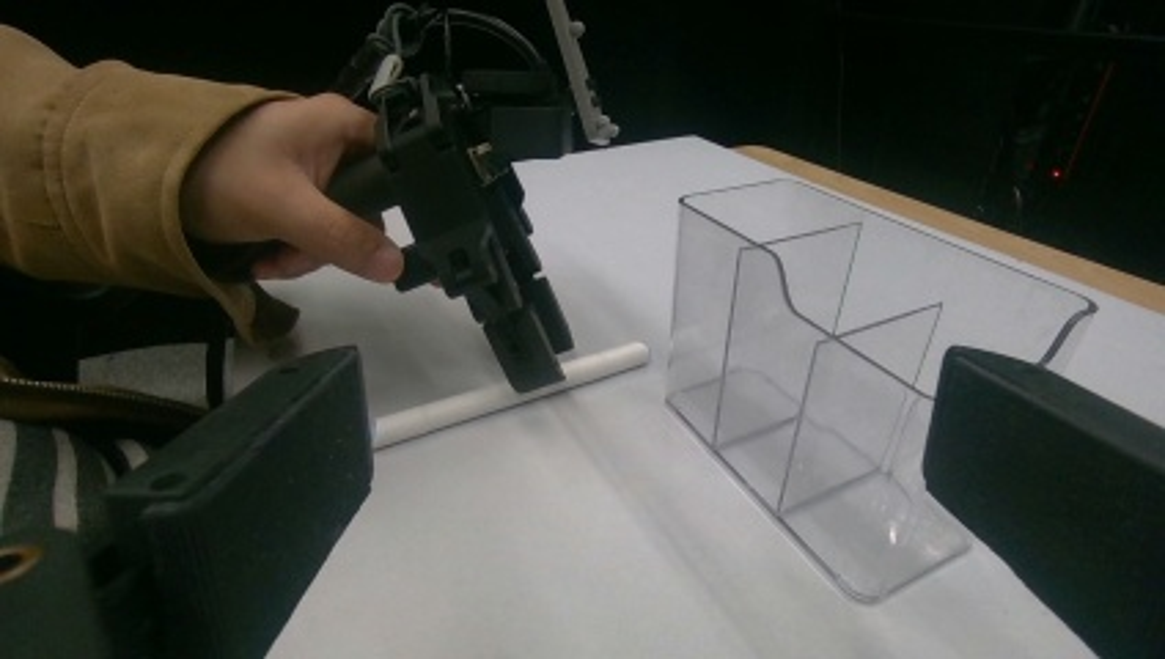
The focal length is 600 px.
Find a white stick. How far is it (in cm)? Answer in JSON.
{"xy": [405, 424], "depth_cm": 25.9}
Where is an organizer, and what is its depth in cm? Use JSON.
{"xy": [828, 303], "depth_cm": 24.3}
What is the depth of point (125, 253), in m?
0.244
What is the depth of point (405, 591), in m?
0.199
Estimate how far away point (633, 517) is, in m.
0.228
